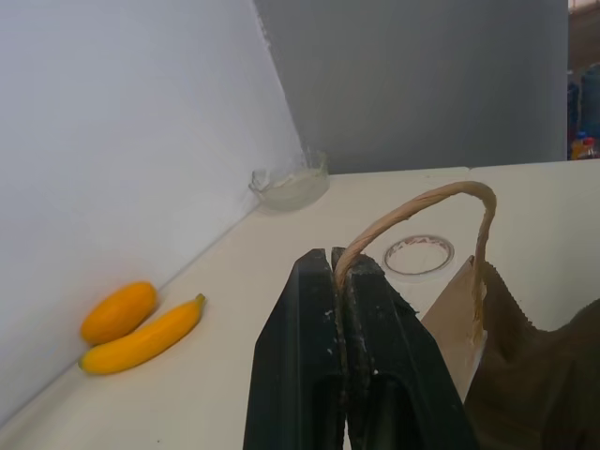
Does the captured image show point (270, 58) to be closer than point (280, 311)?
No

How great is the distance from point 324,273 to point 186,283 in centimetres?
59.0

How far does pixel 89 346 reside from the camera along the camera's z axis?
56.4 cm

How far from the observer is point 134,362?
47.9 centimetres

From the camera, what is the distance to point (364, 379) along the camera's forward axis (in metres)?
0.060

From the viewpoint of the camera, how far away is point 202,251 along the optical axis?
2.339 feet

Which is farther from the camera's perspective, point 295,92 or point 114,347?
point 295,92

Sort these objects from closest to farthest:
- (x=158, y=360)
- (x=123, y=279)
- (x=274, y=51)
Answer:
(x=158, y=360) < (x=123, y=279) < (x=274, y=51)

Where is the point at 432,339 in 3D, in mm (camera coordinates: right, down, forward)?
(24, 20, 65)

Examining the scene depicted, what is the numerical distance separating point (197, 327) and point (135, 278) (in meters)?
0.179

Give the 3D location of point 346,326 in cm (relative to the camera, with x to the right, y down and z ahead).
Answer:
(0.9, 1.8, 6.8)

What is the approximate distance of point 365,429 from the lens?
0.210ft

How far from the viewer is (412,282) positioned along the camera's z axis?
0.409m

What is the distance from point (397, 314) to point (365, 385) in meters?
0.014

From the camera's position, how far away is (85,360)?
19.53 inches

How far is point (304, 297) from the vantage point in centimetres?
6.9

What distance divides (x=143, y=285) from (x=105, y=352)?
12.0 cm

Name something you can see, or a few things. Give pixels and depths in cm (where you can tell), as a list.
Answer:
- orange fruit (116, 310): 54.0 cm
- banana (141, 342): 48.4 cm
- tape ring (418, 254)
- glass bowl (289, 185)
